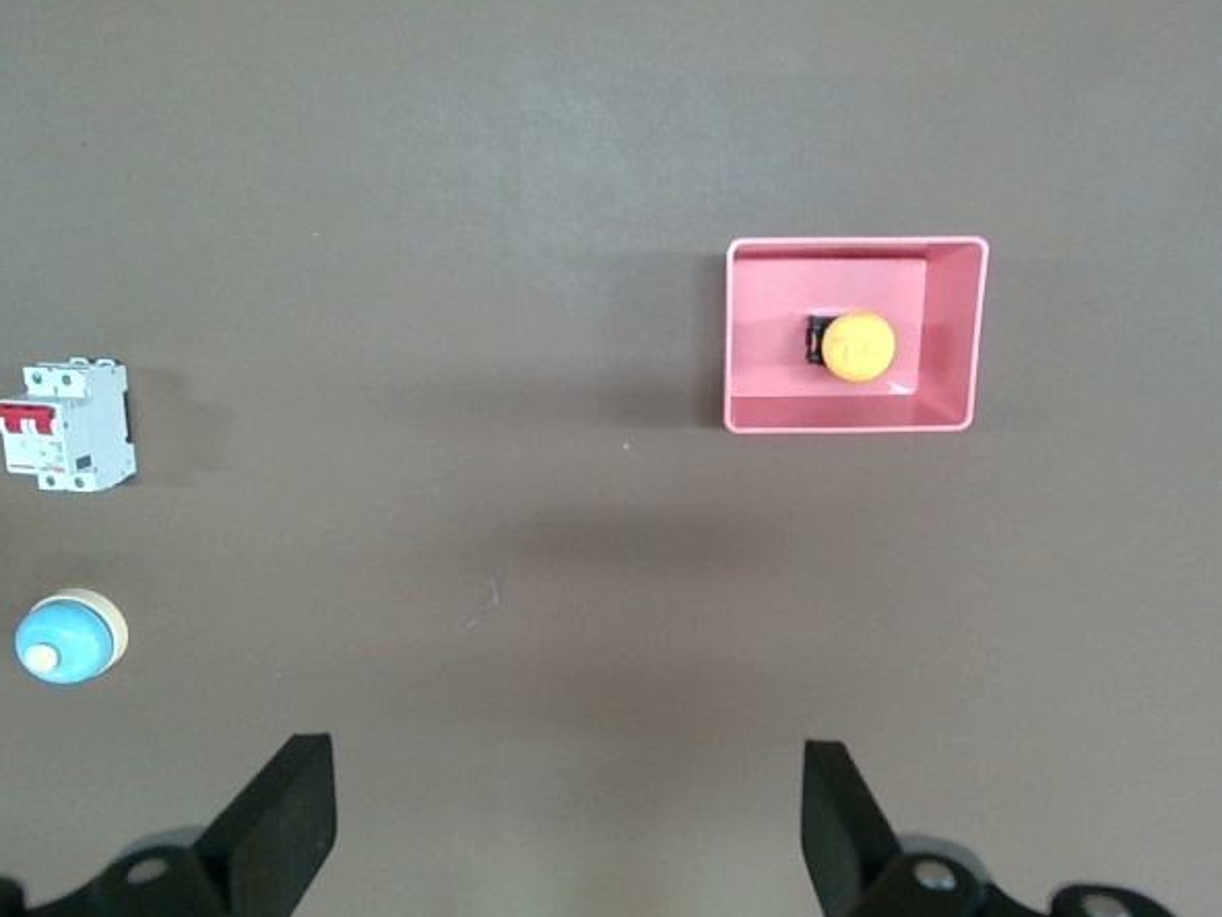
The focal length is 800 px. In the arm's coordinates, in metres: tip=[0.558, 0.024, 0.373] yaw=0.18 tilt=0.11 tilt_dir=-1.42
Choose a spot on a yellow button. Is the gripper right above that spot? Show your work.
Yellow button: at (859, 337)
Where the gripper would land: (607, 433)
Offset right in the picture: about 0.140 m
Offset up in the picture: about 0.066 m
Picture right, in the arm's axes = (cos(yaw), sin(yaw)) = (cos(0.18), sin(0.18)) = (0.984, 0.179)
Picture up, in the arm's axes = (-sin(yaw), cos(yaw)) = (-0.179, 0.984)
Move = offset right * picture right + offset up * picture up = 0.140 * (0.984, 0.179) + 0.066 * (-0.179, 0.984) = (0.126, 0.090) m
New position = tip + move = (0.558, 0.024) + (0.126, 0.090) = (0.684, 0.114) m
Length of the move = sqrt(0.126^2 + 0.090^2) = 0.155 m
Lined up (within 0.02 m)? 0.155 >= 0.02, so no
